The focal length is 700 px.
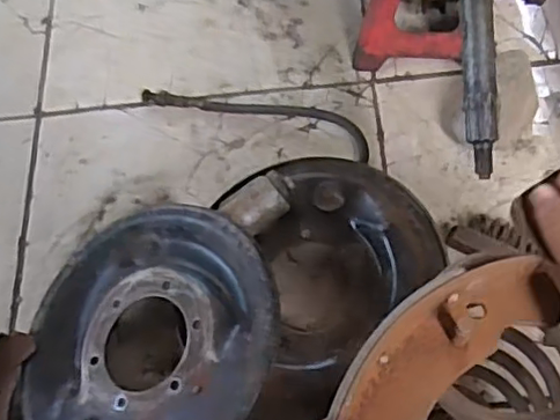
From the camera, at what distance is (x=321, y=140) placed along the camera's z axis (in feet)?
2.66

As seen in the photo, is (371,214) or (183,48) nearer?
(371,214)

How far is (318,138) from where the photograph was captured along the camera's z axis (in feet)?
2.67

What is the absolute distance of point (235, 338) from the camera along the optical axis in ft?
2.10

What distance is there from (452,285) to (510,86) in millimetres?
497

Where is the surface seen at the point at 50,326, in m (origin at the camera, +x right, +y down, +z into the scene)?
(-0.228, 0.119, 0.738)

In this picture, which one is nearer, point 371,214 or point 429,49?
point 371,214

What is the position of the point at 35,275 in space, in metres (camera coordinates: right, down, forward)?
(-0.260, 0.073, 0.795)

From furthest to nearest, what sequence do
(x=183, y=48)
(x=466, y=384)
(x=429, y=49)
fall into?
(x=183, y=48) > (x=429, y=49) > (x=466, y=384)

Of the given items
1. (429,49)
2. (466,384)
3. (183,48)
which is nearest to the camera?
(466,384)

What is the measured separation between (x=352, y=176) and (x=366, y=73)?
18.3 centimetres

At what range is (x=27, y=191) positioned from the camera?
0.84 m

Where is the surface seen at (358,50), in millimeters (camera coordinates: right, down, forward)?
(97, -195, 861)

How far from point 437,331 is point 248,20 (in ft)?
2.19

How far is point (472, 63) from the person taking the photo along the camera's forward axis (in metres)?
0.54

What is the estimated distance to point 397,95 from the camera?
0.83 metres

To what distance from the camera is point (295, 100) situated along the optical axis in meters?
0.85

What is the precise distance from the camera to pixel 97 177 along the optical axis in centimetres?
83.2

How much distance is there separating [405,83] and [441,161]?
0.11 m

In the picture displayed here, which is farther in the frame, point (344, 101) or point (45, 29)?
point (45, 29)

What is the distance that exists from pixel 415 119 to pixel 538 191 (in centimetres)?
49.2

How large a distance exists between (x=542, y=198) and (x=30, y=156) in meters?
0.68

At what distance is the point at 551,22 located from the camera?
2.774 feet
